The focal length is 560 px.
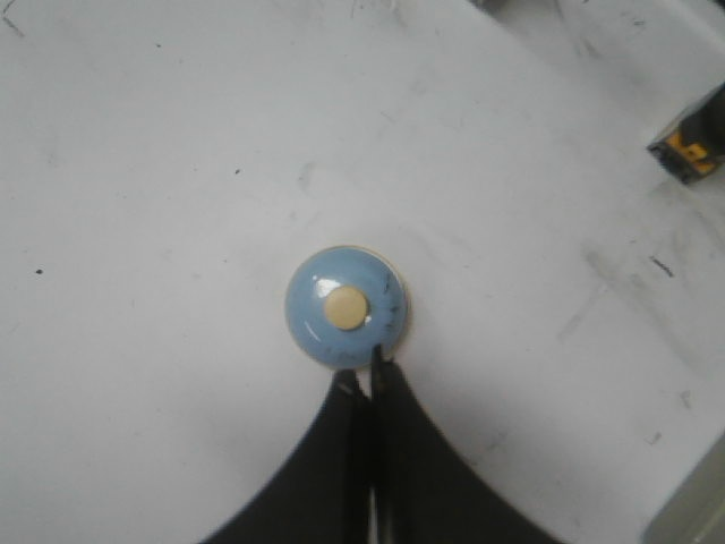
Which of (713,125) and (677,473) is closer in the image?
(713,125)

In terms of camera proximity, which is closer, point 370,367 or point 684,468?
point 370,367

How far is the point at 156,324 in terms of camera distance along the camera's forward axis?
0.287 m

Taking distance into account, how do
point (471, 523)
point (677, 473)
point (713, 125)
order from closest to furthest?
point (471, 523), point (713, 125), point (677, 473)

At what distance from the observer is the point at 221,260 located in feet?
0.955

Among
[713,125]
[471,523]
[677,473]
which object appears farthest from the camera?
[677,473]

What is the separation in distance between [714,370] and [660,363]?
0.027m

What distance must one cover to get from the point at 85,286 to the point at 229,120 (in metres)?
0.114

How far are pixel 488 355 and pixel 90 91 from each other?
9.92 inches

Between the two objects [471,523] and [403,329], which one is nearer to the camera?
[471,523]

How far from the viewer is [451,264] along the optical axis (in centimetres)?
29.1

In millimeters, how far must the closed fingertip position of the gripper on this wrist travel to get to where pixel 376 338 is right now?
139

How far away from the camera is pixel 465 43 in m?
0.304

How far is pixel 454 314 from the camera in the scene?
288mm

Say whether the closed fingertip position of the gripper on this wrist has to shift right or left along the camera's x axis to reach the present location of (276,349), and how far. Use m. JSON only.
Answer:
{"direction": "left", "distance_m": 0.045}

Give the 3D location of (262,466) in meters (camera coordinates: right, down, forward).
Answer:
(-0.049, 0.104, 0.281)

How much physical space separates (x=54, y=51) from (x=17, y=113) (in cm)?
3.9

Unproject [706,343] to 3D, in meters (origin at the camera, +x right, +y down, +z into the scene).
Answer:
(0.177, 0.043, 0.287)

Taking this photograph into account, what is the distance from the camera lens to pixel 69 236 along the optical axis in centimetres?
29.2

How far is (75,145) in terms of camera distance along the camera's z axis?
0.974ft

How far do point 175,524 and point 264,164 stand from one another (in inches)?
7.32

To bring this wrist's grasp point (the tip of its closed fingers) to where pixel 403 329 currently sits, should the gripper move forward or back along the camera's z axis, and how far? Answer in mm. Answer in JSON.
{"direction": "forward", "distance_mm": 172}

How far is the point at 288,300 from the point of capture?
0.264 m

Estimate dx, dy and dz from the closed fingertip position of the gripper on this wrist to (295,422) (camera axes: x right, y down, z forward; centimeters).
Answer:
(-3.5, 5.1, 16.6)

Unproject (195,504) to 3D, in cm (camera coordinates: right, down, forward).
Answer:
(-8.1, 12.2, 27.8)

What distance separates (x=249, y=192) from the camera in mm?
295

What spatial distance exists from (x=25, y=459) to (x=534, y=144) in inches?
12.02
